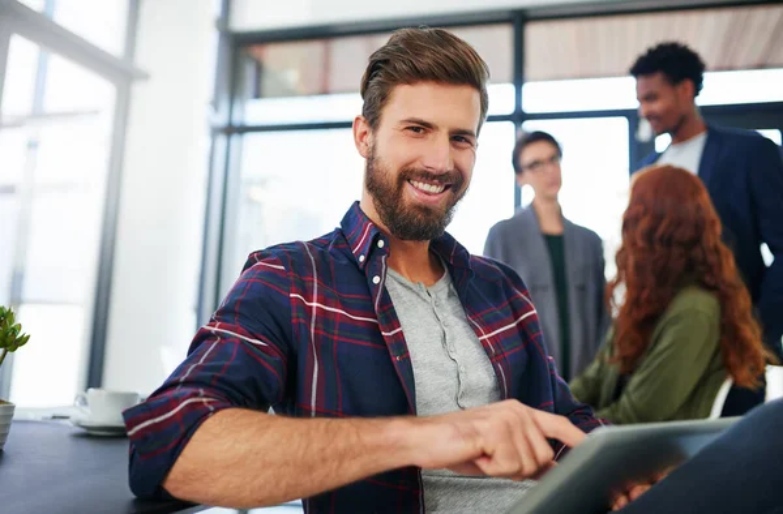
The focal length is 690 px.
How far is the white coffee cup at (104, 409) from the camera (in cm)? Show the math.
Edge pixels: (83, 394), (140, 400)
Actual size ~ 9.7 cm
Size in the image = sqrt((140 - 83)**2 + (400 - 394)**2) = 57 px
Depth = focal length * actual size / size in the image = 690 * 9.7 / 57 = 117.4 cm
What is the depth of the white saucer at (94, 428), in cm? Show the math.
Edge pixels: (72, 424), (125, 430)
Actual size ~ 9.1 cm
Size in the image = sqrt((125 - 72)**2 + (430 - 424)**2) = 53 px
Depth = focal length * actual size / size in the image = 690 * 9.1 / 53 = 118.5 cm
